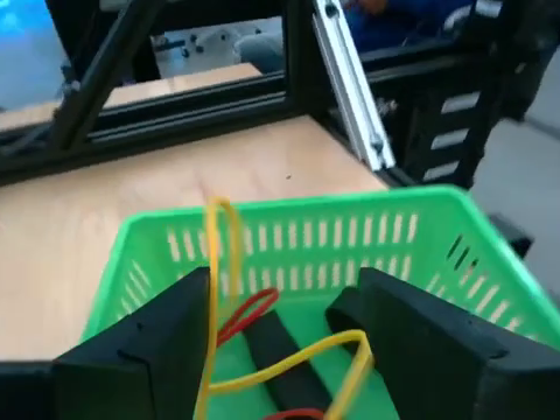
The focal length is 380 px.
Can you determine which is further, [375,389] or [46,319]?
[46,319]

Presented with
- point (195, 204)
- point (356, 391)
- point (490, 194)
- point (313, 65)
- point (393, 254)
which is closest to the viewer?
point (356, 391)

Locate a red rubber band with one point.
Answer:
[246,314]

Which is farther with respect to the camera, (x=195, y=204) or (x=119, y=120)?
(x=119, y=120)

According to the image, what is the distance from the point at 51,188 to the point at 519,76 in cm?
48.9

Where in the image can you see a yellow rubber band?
(286, 364)

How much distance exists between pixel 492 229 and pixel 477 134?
0.345 m

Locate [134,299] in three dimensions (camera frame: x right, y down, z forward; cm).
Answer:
(-5.9, 3.6, 14.9)

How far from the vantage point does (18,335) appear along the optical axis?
0.602 feet

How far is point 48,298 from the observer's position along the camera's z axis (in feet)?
0.663

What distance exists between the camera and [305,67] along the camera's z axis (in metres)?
0.335

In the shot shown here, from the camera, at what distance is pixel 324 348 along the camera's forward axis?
169mm

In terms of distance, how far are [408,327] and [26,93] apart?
122.66 inches

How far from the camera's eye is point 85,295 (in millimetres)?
203

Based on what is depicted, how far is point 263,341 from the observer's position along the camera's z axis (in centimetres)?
16.8

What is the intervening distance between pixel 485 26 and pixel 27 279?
48.6 centimetres

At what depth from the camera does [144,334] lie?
0.211ft

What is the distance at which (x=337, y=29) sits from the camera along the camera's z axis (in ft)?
0.986

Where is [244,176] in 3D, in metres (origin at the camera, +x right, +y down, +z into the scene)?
(-0.028, -0.025, 0.289)
